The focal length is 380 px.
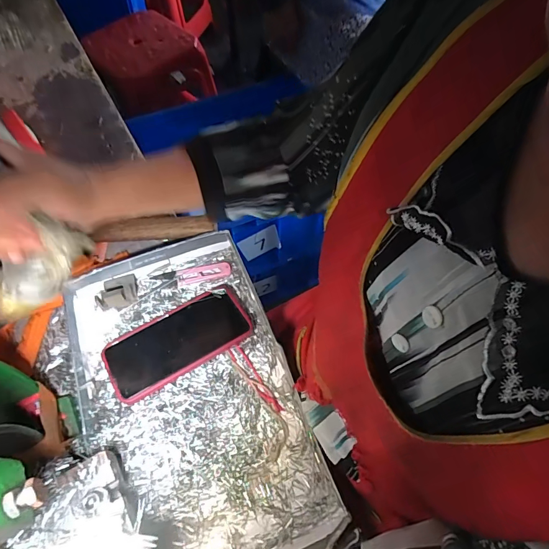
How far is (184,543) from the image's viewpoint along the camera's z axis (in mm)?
353

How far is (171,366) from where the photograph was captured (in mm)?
574

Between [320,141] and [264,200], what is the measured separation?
9.4 cm

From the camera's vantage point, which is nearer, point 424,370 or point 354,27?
point 424,370

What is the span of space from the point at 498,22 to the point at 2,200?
30.0cm

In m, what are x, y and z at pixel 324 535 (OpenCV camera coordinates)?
(0.046, 0.239, 0.350)

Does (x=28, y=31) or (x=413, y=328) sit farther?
(x=28, y=31)

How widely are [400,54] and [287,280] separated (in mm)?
936

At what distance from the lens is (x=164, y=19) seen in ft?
3.80

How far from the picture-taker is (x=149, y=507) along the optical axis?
0.36m

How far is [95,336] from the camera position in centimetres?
45.9

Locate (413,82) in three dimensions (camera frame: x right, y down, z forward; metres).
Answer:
(0.085, -0.118, 0.234)

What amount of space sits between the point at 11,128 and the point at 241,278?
0.40 m

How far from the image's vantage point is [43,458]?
1.092ft

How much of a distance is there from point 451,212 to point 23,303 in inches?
13.44

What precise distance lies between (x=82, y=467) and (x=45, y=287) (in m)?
0.16

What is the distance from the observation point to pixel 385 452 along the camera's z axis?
28.5cm

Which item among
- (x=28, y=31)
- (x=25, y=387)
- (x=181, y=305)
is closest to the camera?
(x=25, y=387)

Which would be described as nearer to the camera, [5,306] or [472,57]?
[472,57]

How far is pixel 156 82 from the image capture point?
3.520 feet

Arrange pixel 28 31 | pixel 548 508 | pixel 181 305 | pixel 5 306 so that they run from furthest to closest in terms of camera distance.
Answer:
pixel 28 31 → pixel 181 305 → pixel 5 306 → pixel 548 508

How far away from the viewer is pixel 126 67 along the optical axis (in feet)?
3.45

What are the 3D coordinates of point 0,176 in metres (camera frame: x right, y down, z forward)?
(-0.174, -0.063, 0.242)
